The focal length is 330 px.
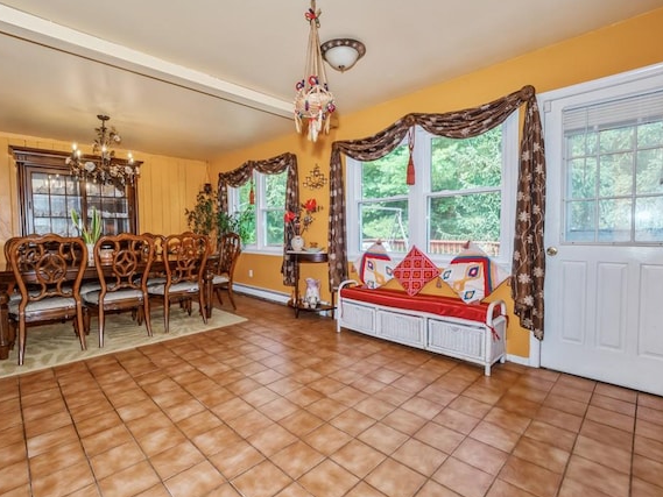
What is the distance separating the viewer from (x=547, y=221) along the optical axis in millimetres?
2652

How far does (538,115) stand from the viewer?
2570mm

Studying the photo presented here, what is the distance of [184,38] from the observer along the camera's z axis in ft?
7.87

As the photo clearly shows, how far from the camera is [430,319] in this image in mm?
2897

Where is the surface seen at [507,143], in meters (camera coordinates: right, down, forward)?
(1.46, -0.87, 2.81)

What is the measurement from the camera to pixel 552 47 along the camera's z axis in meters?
2.57

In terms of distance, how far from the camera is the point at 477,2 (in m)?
2.07

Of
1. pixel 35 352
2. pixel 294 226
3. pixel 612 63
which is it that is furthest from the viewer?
pixel 294 226

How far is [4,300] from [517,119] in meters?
4.47

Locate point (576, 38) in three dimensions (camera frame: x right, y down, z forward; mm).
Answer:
(1783, -1533, 2471)

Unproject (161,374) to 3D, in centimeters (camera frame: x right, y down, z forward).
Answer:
(-130, 96, 253)

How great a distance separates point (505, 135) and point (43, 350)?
4.46 metres

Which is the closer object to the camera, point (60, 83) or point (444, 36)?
point (444, 36)

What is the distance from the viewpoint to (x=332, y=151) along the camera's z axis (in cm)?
404

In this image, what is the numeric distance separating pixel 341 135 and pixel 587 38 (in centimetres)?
237

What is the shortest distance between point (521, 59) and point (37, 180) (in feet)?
19.8

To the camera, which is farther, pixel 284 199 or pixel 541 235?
pixel 284 199

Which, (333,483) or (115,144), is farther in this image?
(115,144)

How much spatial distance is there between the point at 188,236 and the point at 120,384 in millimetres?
1606

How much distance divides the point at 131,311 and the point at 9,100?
103 inches

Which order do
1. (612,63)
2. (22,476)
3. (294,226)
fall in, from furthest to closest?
(294,226)
(612,63)
(22,476)

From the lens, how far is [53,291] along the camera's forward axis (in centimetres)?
283

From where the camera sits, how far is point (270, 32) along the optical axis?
2329 millimetres
